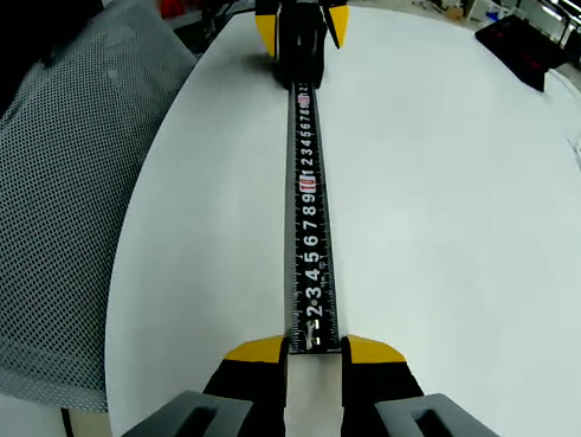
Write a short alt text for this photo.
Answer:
A gripper's view of a black tape measure stretched out across a white table.
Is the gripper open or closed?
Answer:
Partly open
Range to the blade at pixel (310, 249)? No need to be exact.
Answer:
15 cm
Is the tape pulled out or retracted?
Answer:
The tape is pulled out and lying straight along the table.
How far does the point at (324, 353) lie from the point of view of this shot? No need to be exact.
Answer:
11 cm
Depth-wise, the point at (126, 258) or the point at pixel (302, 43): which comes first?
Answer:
the point at (126, 258)
